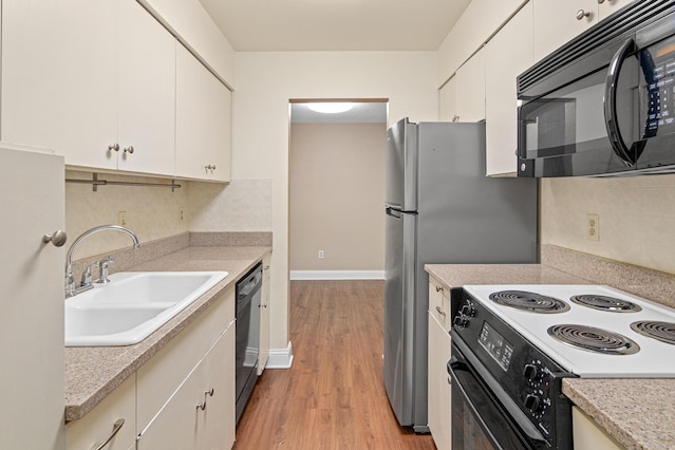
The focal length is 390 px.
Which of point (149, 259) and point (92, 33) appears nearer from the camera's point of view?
point (92, 33)

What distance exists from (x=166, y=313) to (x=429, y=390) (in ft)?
4.66

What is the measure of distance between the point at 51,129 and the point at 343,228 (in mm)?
5087

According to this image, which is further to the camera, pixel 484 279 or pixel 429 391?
pixel 429 391

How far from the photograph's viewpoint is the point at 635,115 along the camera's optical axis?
0.88 m

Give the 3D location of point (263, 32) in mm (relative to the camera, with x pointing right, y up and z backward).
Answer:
(-501, 1307, -2628)

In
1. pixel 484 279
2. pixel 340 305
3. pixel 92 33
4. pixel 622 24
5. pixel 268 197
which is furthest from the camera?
pixel 340 305

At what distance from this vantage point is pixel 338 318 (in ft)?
13.9

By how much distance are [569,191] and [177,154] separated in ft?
6.26

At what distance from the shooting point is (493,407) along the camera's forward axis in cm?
110

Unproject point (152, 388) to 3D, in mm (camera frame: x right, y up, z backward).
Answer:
(-505, -445, -1056)

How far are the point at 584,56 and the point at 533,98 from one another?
273 mm

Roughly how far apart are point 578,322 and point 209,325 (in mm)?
1284

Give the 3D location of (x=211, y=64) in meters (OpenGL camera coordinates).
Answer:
(-0.79, 1.00, -2.43)

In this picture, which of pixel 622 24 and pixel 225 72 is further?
pixel 225 72

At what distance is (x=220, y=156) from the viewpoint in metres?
2.71

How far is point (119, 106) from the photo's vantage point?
4.61 ft

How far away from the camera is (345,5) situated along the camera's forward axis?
2283 mm

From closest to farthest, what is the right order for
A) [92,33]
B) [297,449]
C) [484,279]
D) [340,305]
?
[92,33] → [484,279] → [297,449] → [340,305]

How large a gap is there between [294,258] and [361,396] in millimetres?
3688

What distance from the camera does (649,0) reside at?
862mm

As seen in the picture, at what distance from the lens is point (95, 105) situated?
4.11 feet

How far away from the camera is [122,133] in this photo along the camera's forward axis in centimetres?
142
